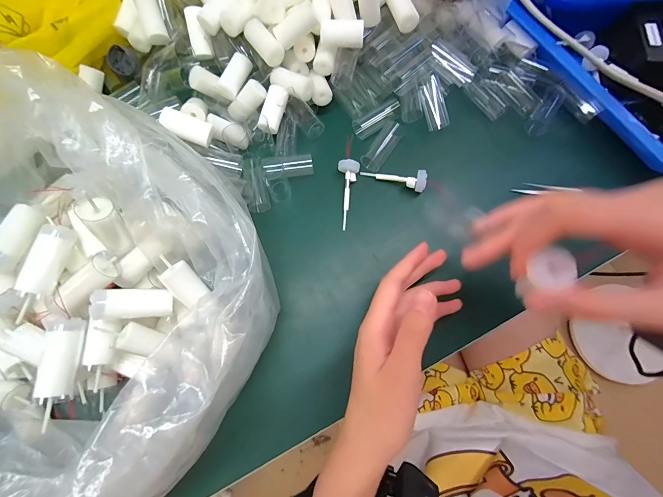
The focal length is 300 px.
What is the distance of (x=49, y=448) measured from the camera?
20.4 centimetres

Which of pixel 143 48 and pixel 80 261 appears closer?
pixel 80 261

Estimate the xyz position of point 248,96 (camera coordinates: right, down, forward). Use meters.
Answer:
(-0.078, -0.142, 0.284)

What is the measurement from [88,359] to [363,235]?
0.761 feet

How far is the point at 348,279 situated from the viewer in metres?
0.282

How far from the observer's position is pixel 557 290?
155 millimetres

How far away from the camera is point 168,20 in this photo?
0.341m

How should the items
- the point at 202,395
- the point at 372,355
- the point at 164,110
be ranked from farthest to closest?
the point at 164,110
the point at 372,355
the point at 202,395

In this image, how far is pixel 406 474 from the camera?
24.0cm

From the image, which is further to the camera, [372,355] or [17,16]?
[17,16]

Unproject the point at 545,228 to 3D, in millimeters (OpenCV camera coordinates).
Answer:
(110, -10, 155)

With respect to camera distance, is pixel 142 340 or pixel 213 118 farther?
pixel 213 118

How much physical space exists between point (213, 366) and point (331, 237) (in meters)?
0.156

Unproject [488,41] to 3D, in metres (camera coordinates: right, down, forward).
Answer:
(0.168, -0.222, 0.324)

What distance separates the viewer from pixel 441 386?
0.424 metres

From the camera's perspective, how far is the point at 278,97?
0.933 feet

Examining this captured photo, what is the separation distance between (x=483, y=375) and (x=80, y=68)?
23.35 inches

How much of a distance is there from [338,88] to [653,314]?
0.967 feet

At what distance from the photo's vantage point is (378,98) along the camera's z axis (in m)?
0.312

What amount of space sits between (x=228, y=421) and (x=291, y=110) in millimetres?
286

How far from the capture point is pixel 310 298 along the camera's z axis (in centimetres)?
28.0

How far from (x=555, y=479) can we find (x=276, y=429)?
0.878 ft

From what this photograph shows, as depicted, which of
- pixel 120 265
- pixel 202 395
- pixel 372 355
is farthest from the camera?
pixel 120 265
